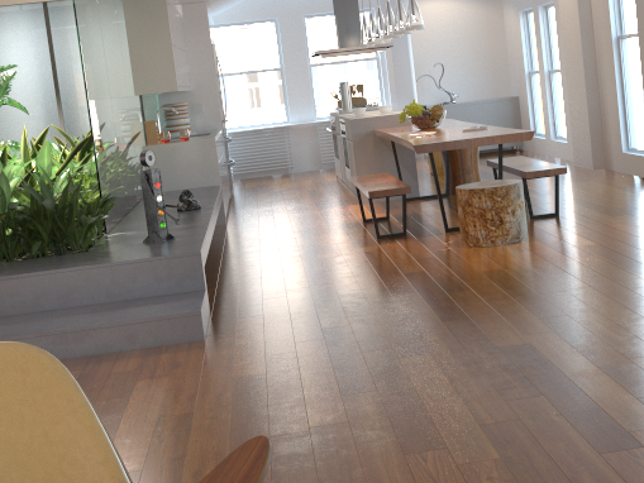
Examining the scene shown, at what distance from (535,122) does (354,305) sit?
8.79 m

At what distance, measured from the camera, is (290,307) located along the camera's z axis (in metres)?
6.30

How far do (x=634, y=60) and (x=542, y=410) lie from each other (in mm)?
7128

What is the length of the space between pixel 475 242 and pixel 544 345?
9.13 feet

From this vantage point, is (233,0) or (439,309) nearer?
(439,309)

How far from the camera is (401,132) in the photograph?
32.3 feet

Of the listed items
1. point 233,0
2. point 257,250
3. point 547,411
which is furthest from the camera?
point 233,0

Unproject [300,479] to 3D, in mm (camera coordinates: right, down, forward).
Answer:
(-65, 747, 3576)

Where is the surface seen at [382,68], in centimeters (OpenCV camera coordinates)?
(85, -242, 1559)

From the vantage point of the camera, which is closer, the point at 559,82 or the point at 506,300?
the point at 506,300

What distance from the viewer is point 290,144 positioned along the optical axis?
15584mm

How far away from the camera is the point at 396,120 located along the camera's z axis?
10.8 meters

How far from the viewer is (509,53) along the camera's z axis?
15019 millimetres

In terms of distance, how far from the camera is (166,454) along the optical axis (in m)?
4.01

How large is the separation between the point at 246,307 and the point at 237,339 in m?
0.79

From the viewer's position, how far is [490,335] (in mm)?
5085

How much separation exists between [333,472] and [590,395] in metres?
1.04

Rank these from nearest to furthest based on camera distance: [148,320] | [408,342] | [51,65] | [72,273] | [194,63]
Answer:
[408,342], [148,320], [72,273], [51,65], [194,63]

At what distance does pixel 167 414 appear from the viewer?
4515 millimetres

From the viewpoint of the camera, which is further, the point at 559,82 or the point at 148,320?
the point at 559,82

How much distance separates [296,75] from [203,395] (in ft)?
36.7

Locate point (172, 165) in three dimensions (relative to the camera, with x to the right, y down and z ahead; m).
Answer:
(-1.38, -0.71, 10.53)

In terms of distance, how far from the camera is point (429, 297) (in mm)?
6089
